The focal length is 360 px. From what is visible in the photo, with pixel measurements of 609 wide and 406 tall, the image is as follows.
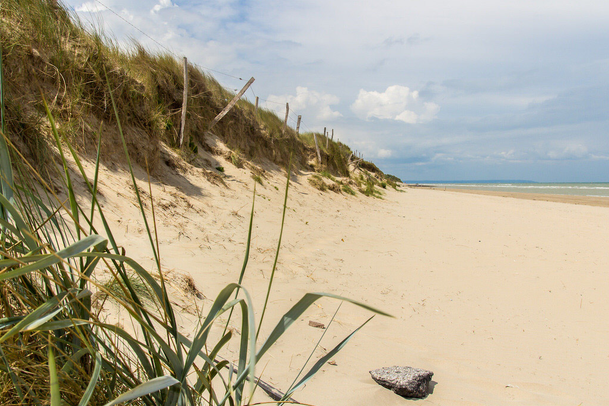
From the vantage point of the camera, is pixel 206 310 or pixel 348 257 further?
pixel 348 257

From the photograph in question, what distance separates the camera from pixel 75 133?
473 cm

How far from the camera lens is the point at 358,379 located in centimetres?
214

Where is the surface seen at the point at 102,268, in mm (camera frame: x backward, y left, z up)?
(-2329, 1304, -425)

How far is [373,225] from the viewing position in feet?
26.7

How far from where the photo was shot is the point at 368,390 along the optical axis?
203cm

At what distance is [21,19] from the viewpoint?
15.1 feet

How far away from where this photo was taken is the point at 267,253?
4422 mm

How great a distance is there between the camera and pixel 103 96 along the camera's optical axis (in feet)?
18.1

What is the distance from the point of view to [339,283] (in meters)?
3.91

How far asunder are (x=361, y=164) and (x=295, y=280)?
28.1m

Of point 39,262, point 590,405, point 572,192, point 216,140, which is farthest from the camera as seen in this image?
point 572,192

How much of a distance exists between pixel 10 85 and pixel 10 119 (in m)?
0.98

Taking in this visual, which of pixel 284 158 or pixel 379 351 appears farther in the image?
pixel 284 158

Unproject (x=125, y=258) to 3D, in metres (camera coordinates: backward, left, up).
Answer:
(-0.66, 0.33, -0.10)

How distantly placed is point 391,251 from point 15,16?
5968 mm

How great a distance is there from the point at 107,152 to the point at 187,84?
3060mm

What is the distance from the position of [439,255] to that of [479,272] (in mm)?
823

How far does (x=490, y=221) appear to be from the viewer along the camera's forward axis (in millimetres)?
9480

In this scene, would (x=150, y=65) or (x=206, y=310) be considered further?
(x=150, y=65)

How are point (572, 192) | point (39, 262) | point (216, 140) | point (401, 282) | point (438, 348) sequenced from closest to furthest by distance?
point (39, 262)
point (438, 348)
point (401, 282)
point (216, 140)
point (572, 192)

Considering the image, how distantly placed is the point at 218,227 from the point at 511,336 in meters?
3.59

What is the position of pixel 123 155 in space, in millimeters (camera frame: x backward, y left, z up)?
(-5651, 2852, 747)
